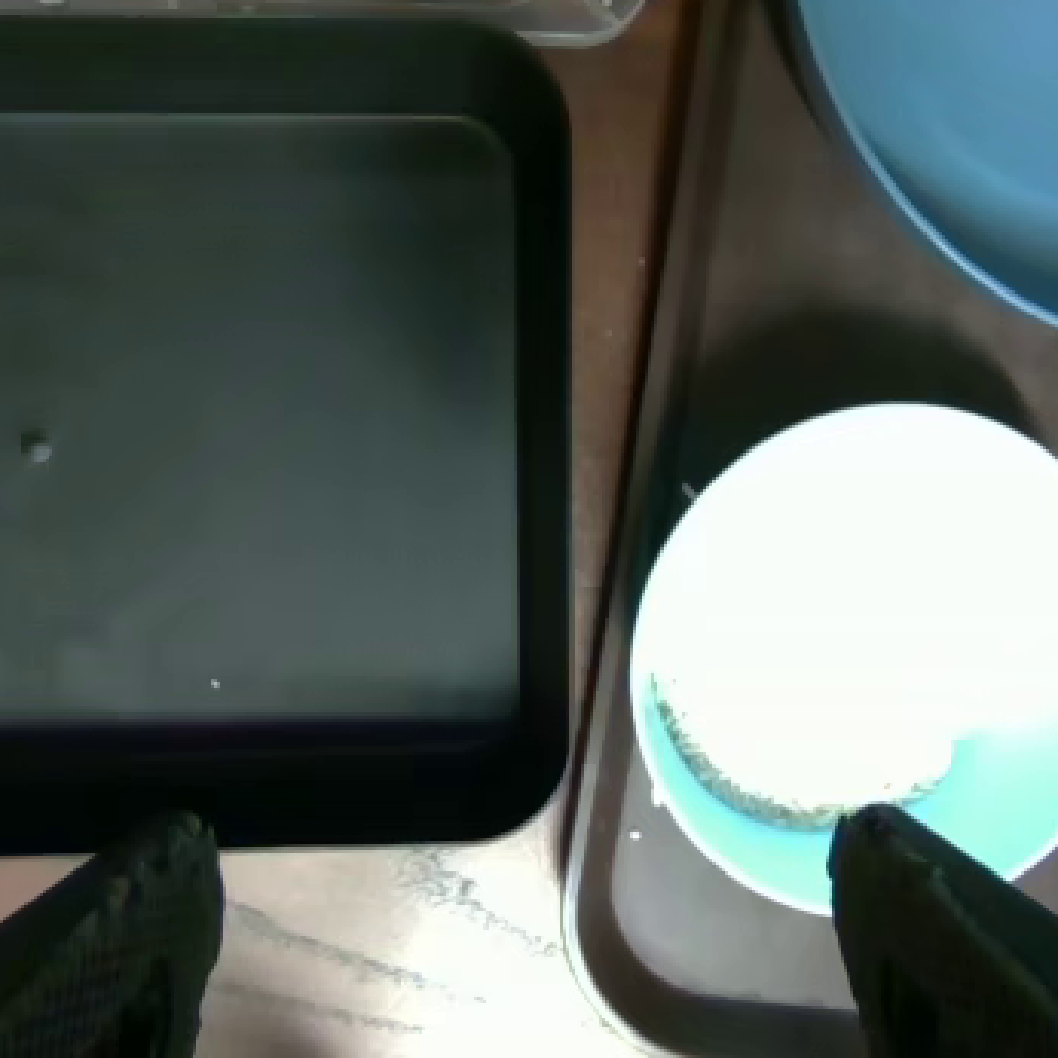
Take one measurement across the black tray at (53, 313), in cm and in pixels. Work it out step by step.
True size ≈ 19.5 cm
Opposite edges: (50, 19), (50, 851)
Size in the image = 851 - 19 = 832 px
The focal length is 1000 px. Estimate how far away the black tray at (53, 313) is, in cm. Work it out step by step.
Depth = focal length · true size / size in the image = 1000 · 19.5 / 832 = 23.4 cm
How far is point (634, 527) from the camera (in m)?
0.266
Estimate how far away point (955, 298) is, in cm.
26.7
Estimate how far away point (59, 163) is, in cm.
25.0
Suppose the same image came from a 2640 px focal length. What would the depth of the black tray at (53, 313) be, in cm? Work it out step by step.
Depth = focal length · true size / size in the image = 2640 · 19.5 / 832 = 61.9 cm
